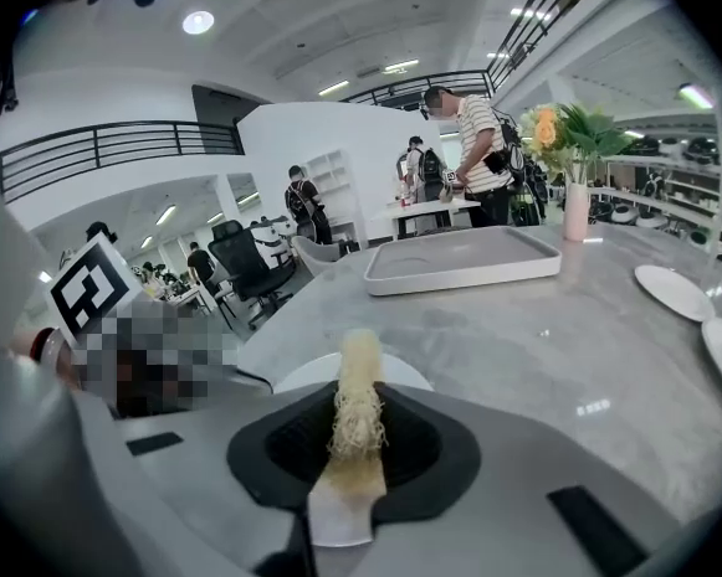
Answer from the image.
deeper of the straw-coloured scrubber at x=362, y=391 and the surface at x=332, y=354:
The surface at x=332, y=354
the surface at x=241, y=211 depth estimate:
349.8 cm
the surface at x=457, y=315 depth (from camera):
20.2 cm
the surface at x=367, y=129 camera range:
264.7 cm
